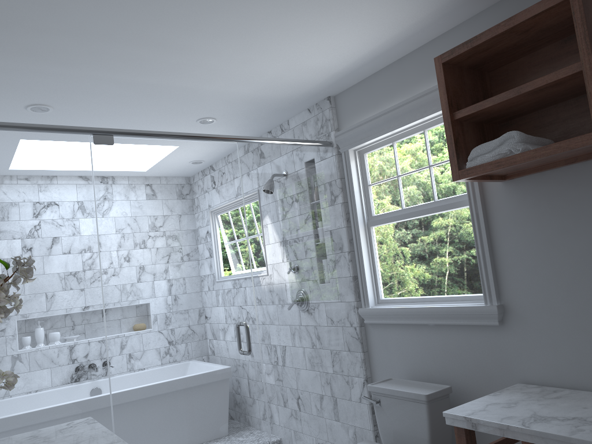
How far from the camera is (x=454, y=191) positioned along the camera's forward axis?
14.8 m

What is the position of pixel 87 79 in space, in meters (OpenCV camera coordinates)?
(-1.11, -0.76, 2.72)

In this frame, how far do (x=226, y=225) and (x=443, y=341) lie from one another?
4.93 meters

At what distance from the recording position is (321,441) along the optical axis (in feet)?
18.0

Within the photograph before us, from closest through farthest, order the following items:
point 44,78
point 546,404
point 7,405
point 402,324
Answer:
point 546,404 → point 44,78 → point 402,324 → point 7,405

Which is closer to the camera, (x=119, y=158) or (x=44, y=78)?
(x=44, y=78)

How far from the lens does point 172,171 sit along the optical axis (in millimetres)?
7731

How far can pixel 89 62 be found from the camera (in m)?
2.54

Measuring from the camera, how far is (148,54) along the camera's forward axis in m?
2.52

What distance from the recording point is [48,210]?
268 inches

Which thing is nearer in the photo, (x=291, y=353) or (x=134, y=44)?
(x=134, y=44)

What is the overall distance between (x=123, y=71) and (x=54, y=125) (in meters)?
0.47

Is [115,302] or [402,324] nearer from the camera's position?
[402,324]

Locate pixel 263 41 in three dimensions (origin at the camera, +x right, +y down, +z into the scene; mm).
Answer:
(-161, -892, 2532)

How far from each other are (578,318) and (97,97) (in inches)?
108

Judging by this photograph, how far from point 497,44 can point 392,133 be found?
0.96 metres

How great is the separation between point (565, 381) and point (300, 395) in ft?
12.5

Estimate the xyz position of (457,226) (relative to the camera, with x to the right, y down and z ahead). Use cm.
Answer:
(455, 14, 1444)

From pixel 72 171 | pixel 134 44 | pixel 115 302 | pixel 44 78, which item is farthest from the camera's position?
pixel 72 171

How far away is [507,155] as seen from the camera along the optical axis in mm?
2057

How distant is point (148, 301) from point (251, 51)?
4.68 metres

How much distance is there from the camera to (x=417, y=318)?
2.88m

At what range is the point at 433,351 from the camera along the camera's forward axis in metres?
2.83
